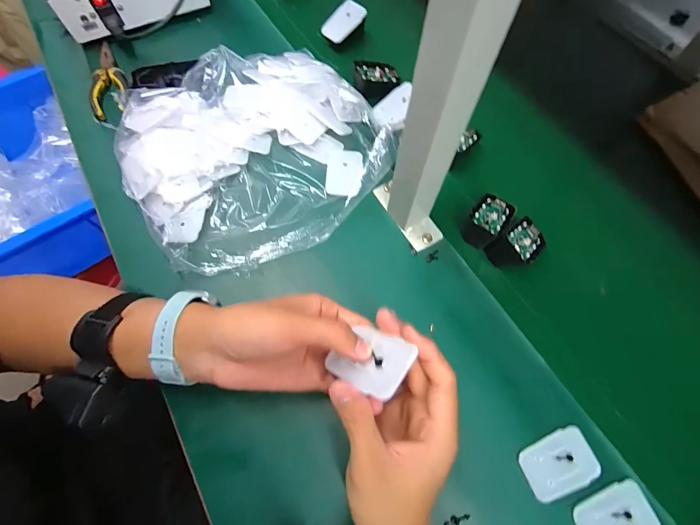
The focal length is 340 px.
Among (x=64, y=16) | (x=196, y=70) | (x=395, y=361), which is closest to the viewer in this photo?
(x=395, y=361)

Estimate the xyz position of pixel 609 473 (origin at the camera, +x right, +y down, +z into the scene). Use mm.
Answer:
(240, 195, 319)

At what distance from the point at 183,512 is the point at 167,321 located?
29.3 cm

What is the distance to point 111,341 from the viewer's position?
0.272 meters

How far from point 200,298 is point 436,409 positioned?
0.204m

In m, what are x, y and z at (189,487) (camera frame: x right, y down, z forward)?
(-0.198, 0.277, 0.424)

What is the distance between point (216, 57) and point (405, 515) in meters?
0.536

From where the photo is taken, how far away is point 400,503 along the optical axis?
22.7 cm

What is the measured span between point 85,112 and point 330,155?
35.5 centimetres

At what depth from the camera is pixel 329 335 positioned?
23.8cm

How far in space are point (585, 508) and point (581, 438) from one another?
5.7cm

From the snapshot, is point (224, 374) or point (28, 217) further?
point (28, 217)

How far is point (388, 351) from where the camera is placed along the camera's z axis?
239mm

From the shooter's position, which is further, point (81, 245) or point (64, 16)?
point (81, 245)

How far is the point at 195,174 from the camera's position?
1.333 feet

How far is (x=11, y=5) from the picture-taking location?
0.961 meters

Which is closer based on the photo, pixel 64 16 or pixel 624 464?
pixel 624 464

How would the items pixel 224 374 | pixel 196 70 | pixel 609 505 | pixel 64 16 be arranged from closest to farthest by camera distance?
pixel 224 374
pixel 609 505
pixel 196 70
pixel 64 16

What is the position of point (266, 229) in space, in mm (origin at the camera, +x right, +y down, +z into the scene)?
(-97, -38, 402)

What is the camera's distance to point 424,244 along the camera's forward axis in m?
0.407

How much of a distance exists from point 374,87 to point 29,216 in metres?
0.646

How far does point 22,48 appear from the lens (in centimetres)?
108.6

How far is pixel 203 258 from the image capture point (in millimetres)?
393
